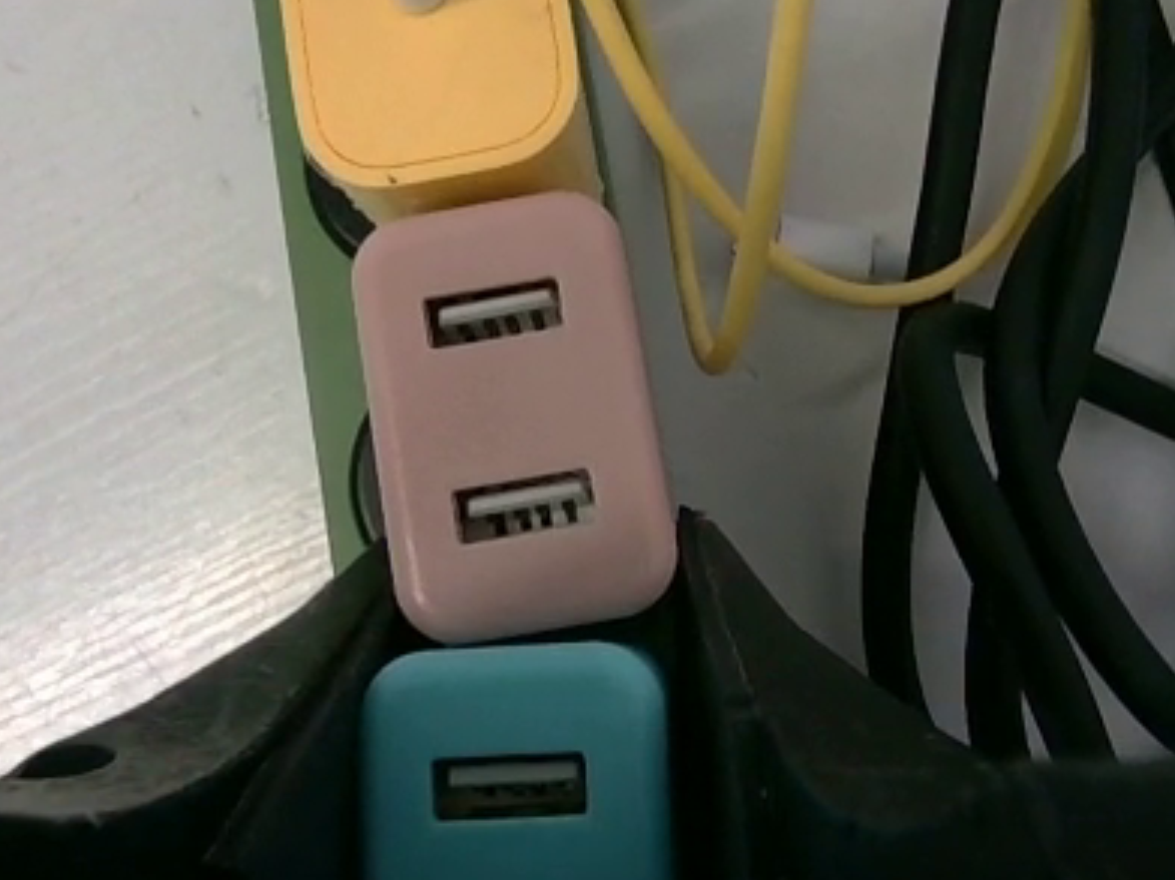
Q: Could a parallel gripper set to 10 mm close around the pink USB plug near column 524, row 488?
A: no
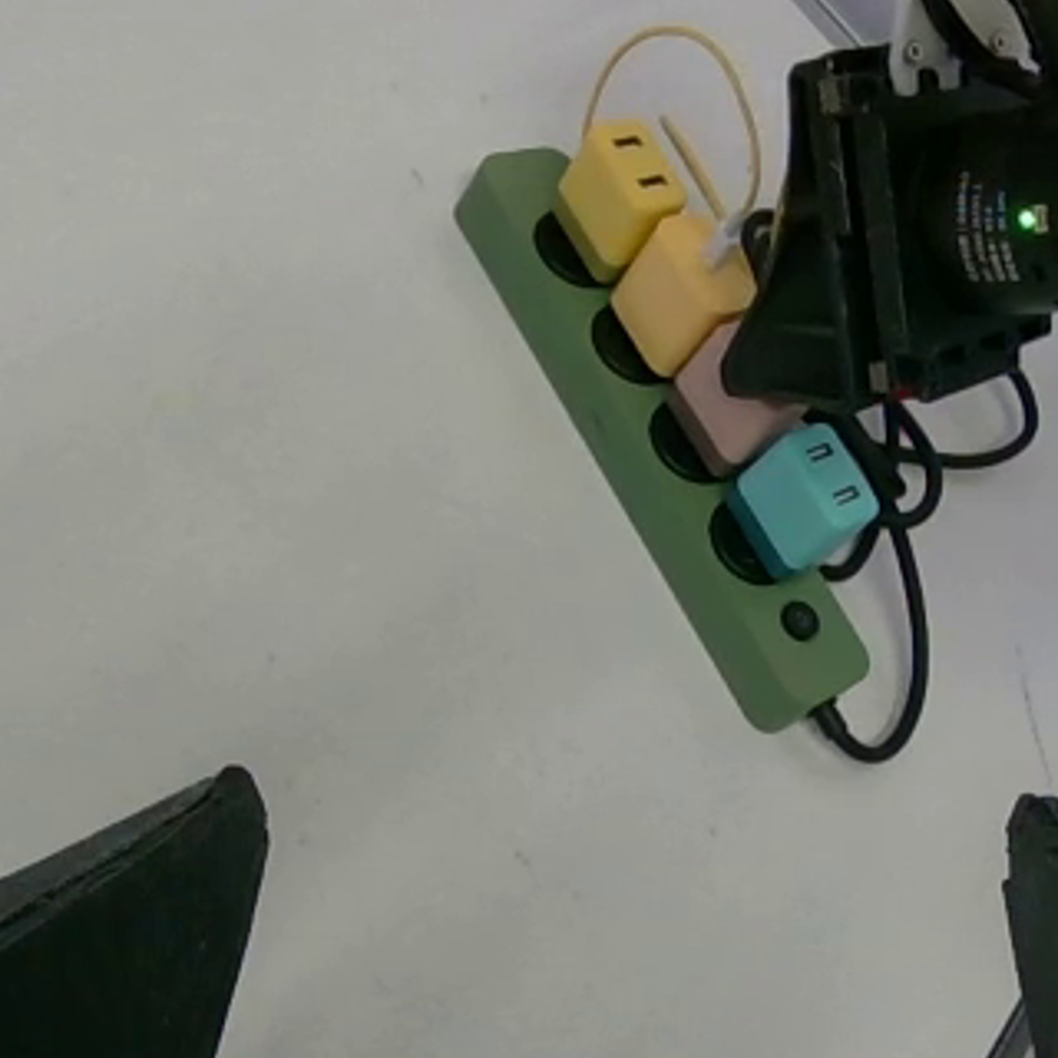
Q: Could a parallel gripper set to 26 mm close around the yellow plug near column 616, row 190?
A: no
